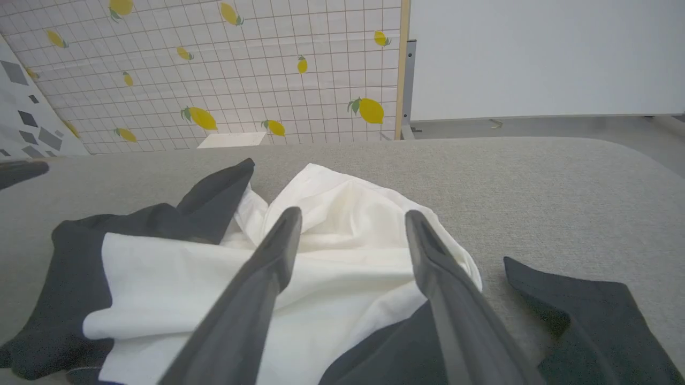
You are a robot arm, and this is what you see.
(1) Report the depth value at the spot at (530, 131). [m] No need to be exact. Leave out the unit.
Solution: 1.05
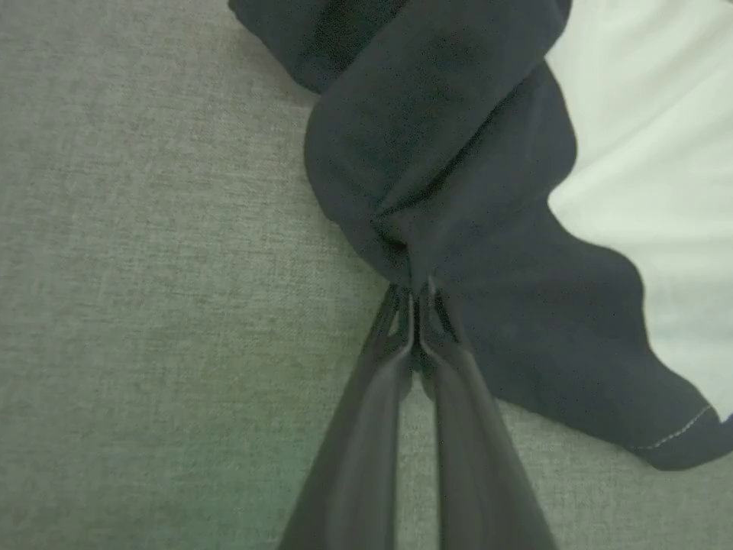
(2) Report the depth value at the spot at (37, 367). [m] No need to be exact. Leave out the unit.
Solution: 0.11
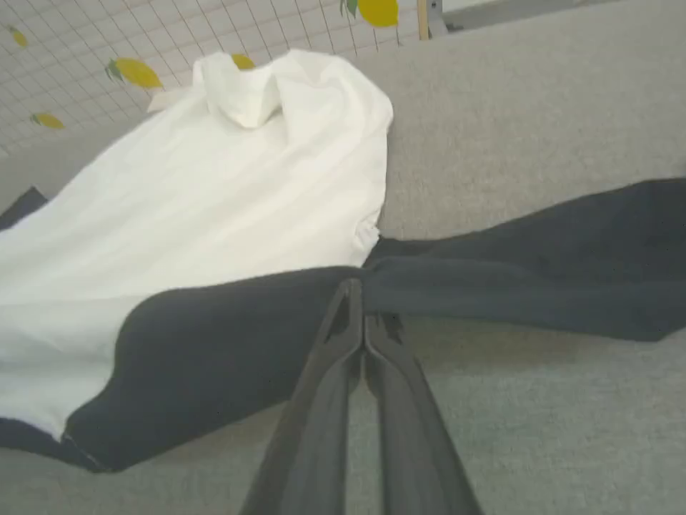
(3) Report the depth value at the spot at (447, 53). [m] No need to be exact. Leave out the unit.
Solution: 0.30
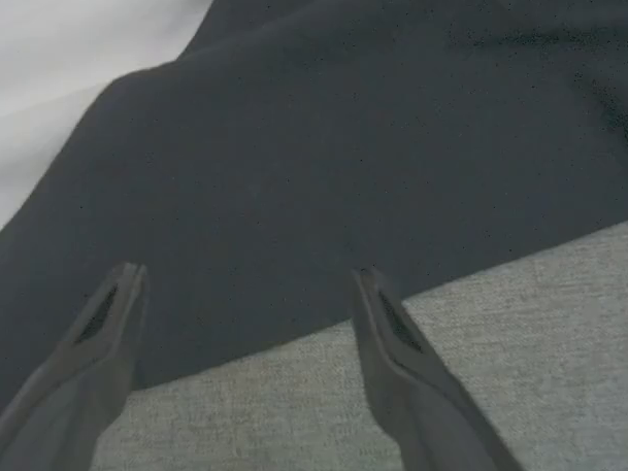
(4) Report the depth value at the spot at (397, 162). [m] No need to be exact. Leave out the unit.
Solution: 0.18
